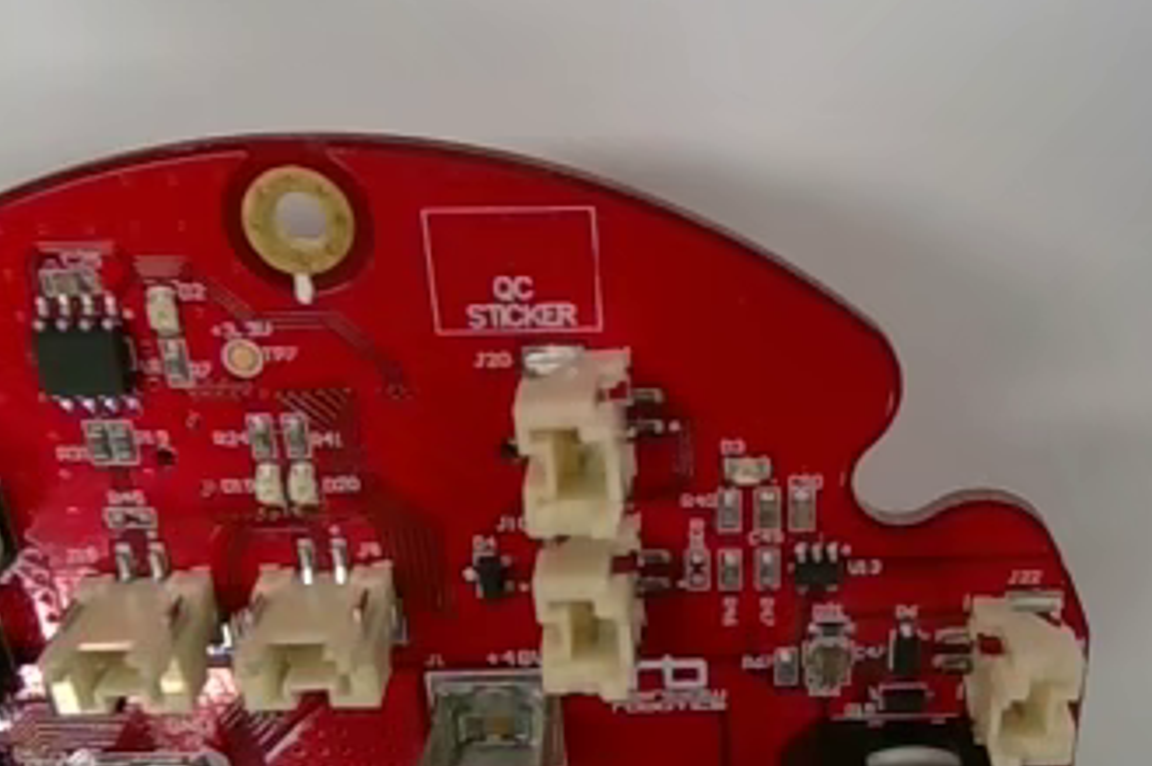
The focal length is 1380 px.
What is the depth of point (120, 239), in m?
0.088
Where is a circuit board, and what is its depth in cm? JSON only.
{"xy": [260, 501], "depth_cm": 9.5}
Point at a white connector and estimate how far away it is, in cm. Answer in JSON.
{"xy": [145, 641], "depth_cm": 9.4}
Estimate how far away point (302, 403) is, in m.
0.092
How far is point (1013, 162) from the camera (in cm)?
10.7
